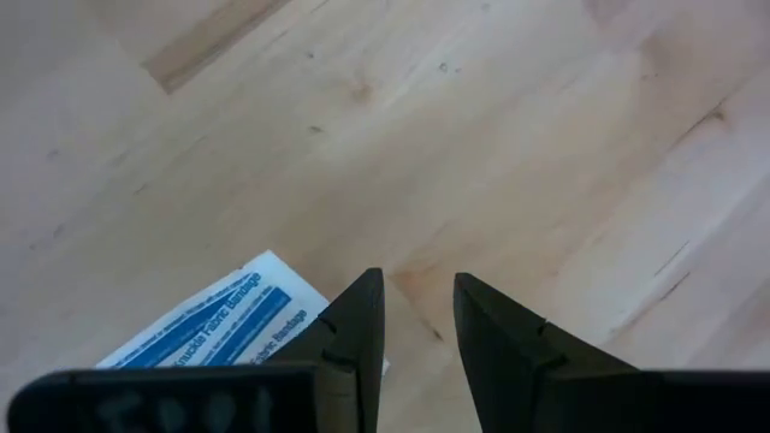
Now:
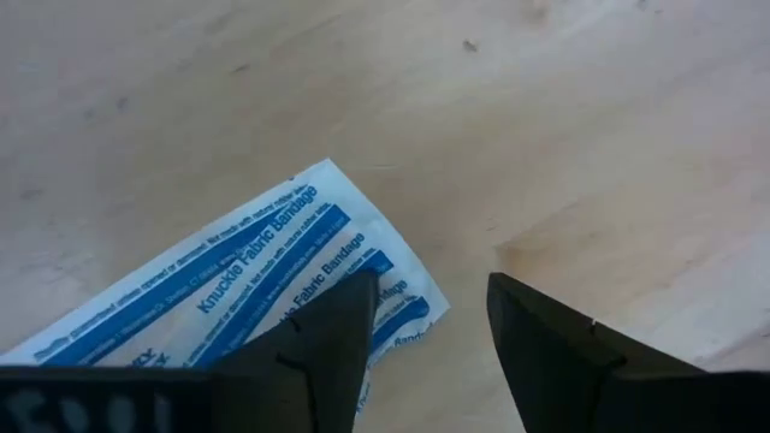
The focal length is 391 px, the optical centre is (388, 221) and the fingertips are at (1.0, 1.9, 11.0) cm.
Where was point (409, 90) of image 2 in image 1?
[278, 171]
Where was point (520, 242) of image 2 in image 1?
[409, 264]
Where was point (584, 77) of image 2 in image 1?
[415, 128]
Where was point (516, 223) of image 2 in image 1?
[401, 248]
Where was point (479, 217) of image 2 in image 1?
[367, 253]
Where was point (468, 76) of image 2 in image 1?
[322, 150]
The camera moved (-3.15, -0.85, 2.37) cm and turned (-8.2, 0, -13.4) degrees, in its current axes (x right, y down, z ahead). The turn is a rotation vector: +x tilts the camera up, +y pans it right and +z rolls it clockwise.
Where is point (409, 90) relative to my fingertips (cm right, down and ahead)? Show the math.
Match in image 1: (278, 171)
Lens distortion: small
Corrected for the turn = (278, 171) rotated by (8.2, 0, 13.4) degrees = (296, 88)
Disparity in x = 296 - 409 = -113 px
Pixels from centre = 296 - 388 = -92 px
Depth = (focal length × move right - pixels from centre × move ahead) / disparity = (391 × (-3.15) - (-92) × 2.37) / (-113) = (-1231.65 - (-218.04)) / (-113) = -1013.61 / (-113) = 9.0 cm
Right of the camera = (x - centre x) × depth / focal length = (409 - 388) × 9.0 / 391 = 0.5 cm
Down from the camera = (y - centre y) × depth / focal length = (90 - 221) × 9.0 / 391 = -3.0 cm
Offset = (right, down, depth) - fingertips = (0.5, -3.0, 9.0) - (1.0, 1.9, 11.0) = (-0.5, -4.9, -2.0) cm
Between the fingers? no
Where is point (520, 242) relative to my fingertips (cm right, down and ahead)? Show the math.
Match in image 1: (409, 264)
Lens distortion: small
Corrected for the turn = (409, 264) rotated by (8.2, 0, 13.4) degrees = (405, 212)
Disparity in x = 405 - 520 = -115 px
Pixels from centre = 405 - 388 = 17 px
Depth = (focal length × move right - pixels from centre × move ahead) / disparity = (391 × (-3.15) - 17 × 2.37) / (-115) = (-1231.65 - 40.29) / (-115) = -1271.94 / (-115) = 11.1 cm
Right of the camera = (x - centre x) × depth / focal length = (520 - 388) × 11.1 / 391 = 3.7 cm
Down from the camera = (y - centre y) × depth / focal length = (242 - 221) × 11.1 / 391 = 0.6 cm
Offset = (right, down, depth) - fingertips = (3.7, 0.6, 11.1) - (1.0, 1.9, 11.0) = (2.7, -1.3, 0.1) cm
Between the fingers? maybe
